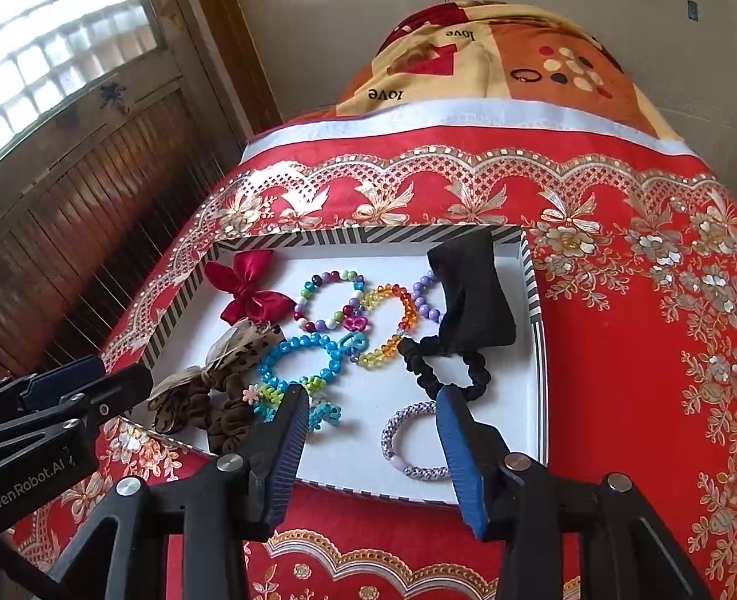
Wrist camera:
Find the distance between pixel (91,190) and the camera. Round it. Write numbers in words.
forty-three centimetres

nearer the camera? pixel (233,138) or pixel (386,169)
pixel (386,169)

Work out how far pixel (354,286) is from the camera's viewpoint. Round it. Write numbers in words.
thirty-two centimetres

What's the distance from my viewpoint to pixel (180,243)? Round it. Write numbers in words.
forty-eight centimetres

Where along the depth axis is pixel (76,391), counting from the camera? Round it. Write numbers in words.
eleven centimetres

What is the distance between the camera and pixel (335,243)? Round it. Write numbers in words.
thirty-five centimetres

